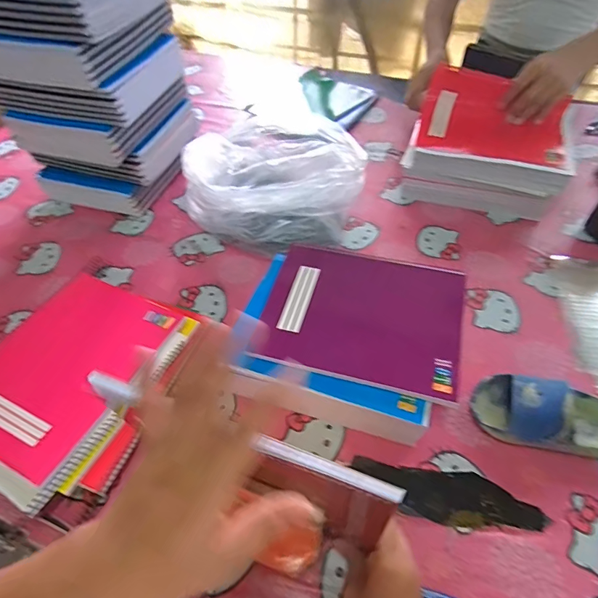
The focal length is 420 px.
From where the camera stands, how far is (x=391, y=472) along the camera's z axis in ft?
1.574

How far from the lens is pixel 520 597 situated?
399mm

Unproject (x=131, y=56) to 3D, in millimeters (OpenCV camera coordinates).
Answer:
(-273, -396, 682)

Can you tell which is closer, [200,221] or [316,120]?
[200,221]

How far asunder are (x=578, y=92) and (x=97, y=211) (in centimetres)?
168.9

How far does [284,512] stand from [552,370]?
47.7 centimetres

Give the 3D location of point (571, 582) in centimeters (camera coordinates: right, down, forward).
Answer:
(26.6, 27.6, 40.8)

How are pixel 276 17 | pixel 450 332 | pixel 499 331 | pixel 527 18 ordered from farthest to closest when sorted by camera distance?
pixel 276 17, pixel 527 18, pixel 499 331, pixel 450 332

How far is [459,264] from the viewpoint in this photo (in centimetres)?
68.8

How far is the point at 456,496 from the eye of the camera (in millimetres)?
461

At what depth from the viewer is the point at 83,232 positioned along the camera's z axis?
764 mm

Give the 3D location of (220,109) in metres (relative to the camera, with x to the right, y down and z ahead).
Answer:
(-0.193, -0.470, 1.035)

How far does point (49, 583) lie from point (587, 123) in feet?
4.094

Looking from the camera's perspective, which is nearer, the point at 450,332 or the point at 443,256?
the point at 450,332

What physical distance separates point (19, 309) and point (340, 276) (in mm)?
492

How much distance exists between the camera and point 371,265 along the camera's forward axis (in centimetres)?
59.2

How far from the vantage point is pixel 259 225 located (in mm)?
690

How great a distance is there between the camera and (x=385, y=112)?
1.016 metres

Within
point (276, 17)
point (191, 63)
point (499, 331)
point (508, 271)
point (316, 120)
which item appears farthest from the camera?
point (276, 17)

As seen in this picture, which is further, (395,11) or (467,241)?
(395,11)

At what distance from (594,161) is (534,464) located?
690mm

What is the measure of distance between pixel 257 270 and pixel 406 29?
1411mm

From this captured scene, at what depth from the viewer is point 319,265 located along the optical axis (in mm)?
593
